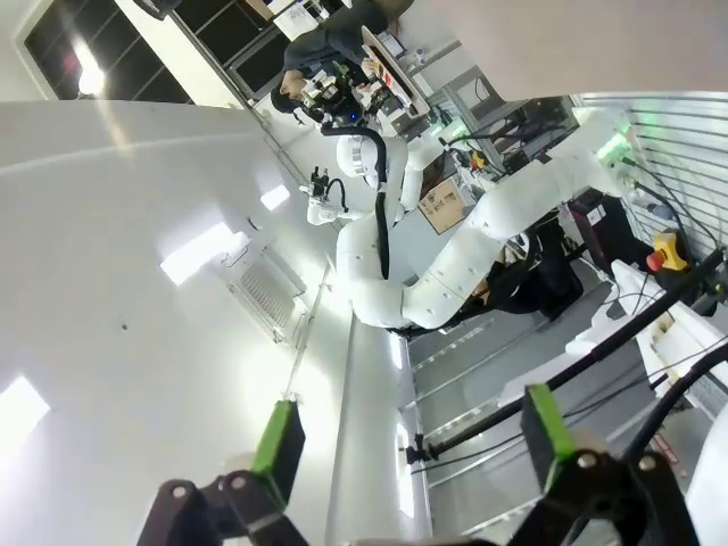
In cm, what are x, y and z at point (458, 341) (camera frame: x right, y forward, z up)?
(98.2, 387.1, -54.1)

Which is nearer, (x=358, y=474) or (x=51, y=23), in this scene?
(x=358, y=474)

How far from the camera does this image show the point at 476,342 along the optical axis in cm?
372.5

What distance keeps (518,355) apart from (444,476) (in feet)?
3.909

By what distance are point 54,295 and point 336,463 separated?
70.73 inches

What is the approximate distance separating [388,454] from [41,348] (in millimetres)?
2267

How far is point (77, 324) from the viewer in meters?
1.595

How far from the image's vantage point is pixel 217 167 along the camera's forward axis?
3.364 m

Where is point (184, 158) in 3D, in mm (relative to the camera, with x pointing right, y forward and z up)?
(-1380, 3043, 1018)

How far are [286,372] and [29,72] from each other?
15.181ft

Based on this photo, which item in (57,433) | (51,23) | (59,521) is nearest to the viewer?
(59,521)

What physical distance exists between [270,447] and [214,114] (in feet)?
14.655

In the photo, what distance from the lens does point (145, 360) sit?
1.803 meters

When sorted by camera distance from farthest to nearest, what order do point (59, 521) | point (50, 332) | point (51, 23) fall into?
point (51, 23) > point (50, 332) > point (59, 521)

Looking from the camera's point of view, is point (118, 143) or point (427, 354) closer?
point (118, 143)

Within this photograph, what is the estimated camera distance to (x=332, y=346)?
309.9cm

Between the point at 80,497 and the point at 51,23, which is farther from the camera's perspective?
the point at 51,23

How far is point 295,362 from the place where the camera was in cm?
266.0

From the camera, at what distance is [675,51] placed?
11.15 inches

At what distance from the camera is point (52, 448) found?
117.9 centimetres

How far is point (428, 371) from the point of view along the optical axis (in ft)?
12.581

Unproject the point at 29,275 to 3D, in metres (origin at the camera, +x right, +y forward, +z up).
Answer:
(-1.510, 1.492, 0.044)

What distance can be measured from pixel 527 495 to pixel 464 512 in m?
0.479
